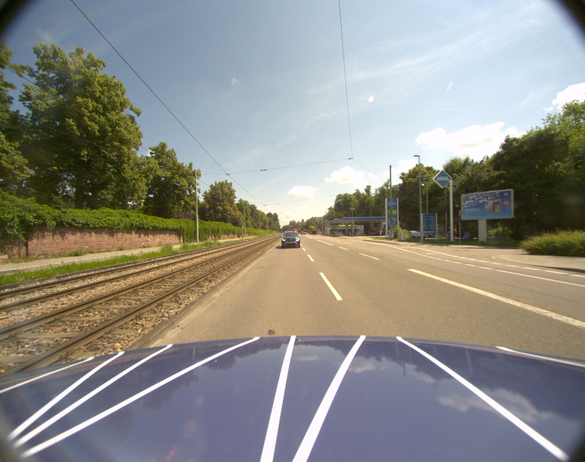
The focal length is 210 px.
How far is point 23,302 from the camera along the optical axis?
560 cm

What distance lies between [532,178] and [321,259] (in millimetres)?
24372

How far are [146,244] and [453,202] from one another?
1274 inches

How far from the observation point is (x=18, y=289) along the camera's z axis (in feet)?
20.7

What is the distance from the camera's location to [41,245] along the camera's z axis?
11.4 metres

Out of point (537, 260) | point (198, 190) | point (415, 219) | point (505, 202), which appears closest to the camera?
point (537, 260)

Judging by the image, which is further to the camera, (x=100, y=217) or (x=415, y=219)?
(x=415, y=219)

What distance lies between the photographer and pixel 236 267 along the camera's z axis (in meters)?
10.1

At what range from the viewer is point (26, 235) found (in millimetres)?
10738

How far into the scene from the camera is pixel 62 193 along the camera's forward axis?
19.3 m

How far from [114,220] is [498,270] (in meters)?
23.4

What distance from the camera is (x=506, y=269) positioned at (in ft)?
28.6

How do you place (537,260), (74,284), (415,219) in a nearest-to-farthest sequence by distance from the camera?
(74,284) → (537,260) → (415,219)

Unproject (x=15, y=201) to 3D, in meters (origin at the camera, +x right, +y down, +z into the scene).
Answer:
(-13.88, -1.60, 10.24)

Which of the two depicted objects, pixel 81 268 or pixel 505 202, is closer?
pixel 81 268

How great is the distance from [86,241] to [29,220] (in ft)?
12.7

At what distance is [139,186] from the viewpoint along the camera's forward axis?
21195mm

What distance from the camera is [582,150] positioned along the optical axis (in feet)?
67.7

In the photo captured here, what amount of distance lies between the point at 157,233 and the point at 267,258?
50.5ft

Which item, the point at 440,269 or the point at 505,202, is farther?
the point at 505,202

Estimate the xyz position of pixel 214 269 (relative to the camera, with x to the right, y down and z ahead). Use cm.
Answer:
(-387, 176, 1011)

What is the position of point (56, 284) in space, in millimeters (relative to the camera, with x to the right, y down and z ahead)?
(-8378, 1819, 7245)

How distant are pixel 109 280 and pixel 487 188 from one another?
32.6 meters
